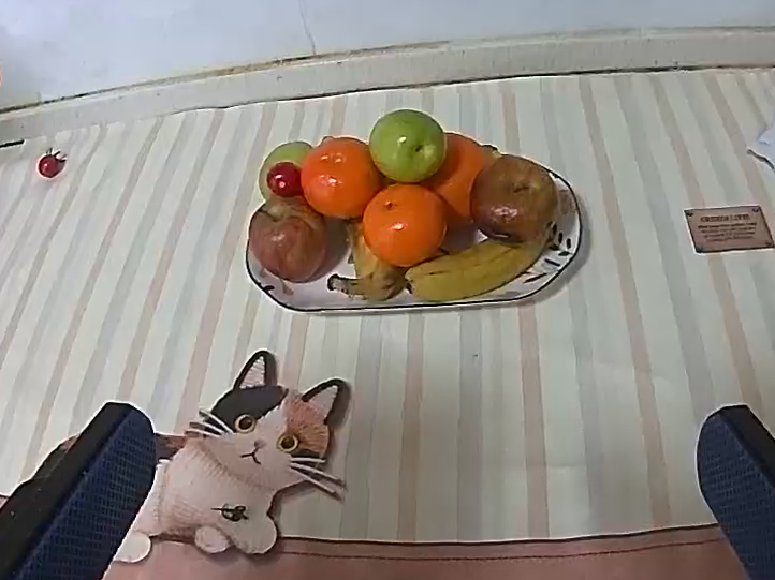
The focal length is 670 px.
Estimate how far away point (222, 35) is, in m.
0.68
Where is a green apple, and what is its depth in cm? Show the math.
Pixel: (407, 144)
Edges: (368, 145), (446, 145)
Size in pixels = 446 - 368 = 78 px
Actual size: about 5.6 cm
Distance = focal length * actual size / size in pixels = 670 * 5.6 / 78 = 48.1 cm
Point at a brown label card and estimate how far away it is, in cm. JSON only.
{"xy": [741, 225], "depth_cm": 52.8}
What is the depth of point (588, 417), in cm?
43.5
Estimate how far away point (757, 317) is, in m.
0.47
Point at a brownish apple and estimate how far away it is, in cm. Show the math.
Pixel: (514, 196)
Edges: (475, 181), (552, 219)
Size in pixels = sqrt((552 - 475)^2 + (219 - 181)^2) = 86 px
Actual size: about 6.1 cm
Distance = focal length * actual size / size in pixels = 670 * 6.1 / 86 = 47.5 cm
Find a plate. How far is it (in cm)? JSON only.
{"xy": [563, 250], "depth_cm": 51.1}
